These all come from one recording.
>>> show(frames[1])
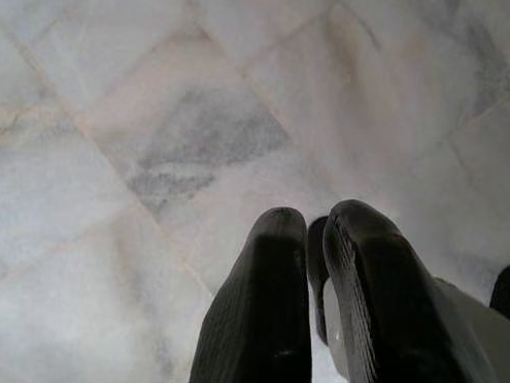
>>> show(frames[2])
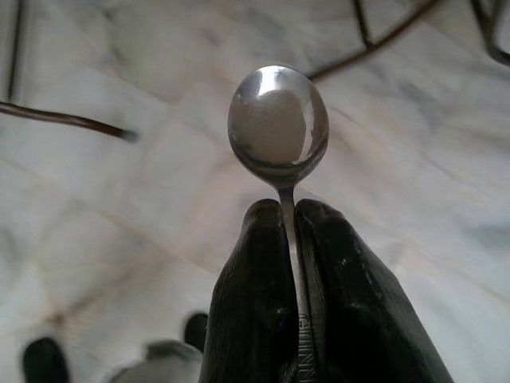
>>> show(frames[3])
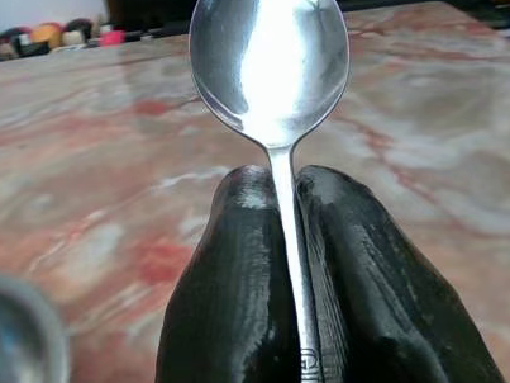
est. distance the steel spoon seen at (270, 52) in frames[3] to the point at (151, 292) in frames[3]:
7.6 inches
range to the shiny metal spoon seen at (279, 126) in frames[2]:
4.6 inches
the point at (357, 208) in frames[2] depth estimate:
26.4 inches
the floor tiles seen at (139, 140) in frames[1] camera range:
26.8 inches
